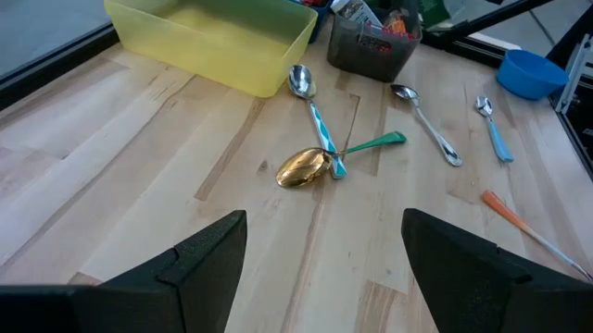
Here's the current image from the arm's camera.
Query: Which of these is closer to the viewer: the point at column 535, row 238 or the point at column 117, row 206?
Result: The point at column 117, row 206 is closer to the camera.
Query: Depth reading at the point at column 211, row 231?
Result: 3 inches or so.
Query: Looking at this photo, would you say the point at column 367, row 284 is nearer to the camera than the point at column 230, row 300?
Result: No.
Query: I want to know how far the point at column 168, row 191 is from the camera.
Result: It's 11 inches away.
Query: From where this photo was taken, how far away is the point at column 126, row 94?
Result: Close to 14 inches.
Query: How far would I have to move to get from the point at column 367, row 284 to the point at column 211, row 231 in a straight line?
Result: About 9 inches apart.
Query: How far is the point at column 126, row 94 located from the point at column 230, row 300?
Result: Roughly 14 inches.
